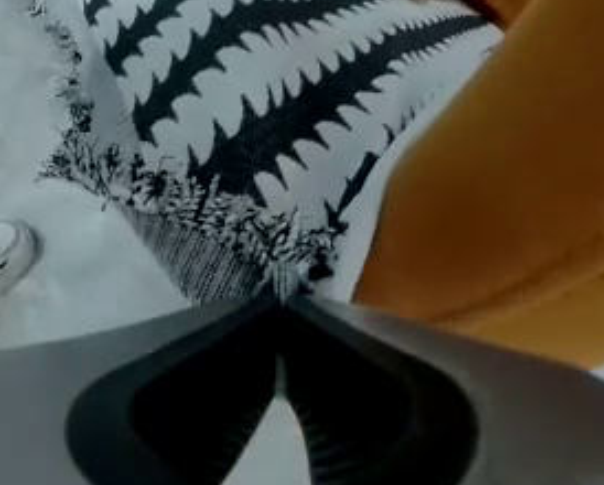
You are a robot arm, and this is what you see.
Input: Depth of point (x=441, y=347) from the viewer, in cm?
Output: It's about 8.5 centimeters away.
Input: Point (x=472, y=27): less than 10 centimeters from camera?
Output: no
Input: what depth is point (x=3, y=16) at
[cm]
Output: Somewhere near 49.5 centimeters.
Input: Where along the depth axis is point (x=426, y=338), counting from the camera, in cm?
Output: Approximately 9.0 centimeters.
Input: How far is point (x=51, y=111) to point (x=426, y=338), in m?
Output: 0.662 meters or so.
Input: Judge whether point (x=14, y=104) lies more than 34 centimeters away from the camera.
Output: yes
